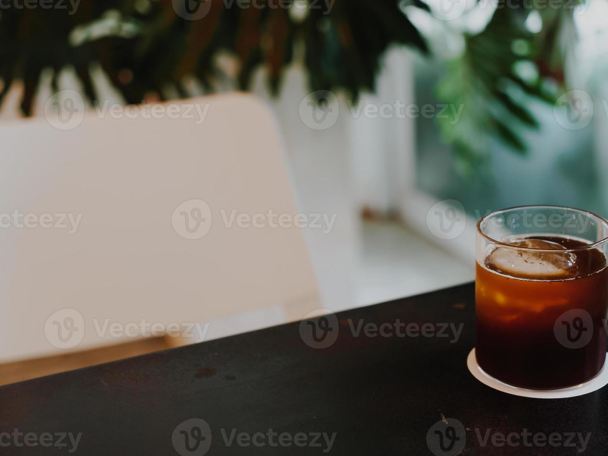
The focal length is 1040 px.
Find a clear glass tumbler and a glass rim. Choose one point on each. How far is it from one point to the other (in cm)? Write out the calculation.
Clear glass tumbler: at (542, 295), depth ≈ 61.3 cm
Glass rim: at (543, 250), depth ≈ 60.3 cm
Offset in the image plane ≈ 2.7 cm
Depth offset = 61.3 − 60.3 = 1.0 cm
Total distance = √(offset in the image plane² + depth offset²) = √(2.7² + 1.0²) = 2.9 cm
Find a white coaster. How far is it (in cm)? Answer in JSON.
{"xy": [551, 394], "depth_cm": 61.3}
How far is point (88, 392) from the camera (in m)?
0.644
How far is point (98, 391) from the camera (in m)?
0.644
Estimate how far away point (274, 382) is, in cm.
63.8
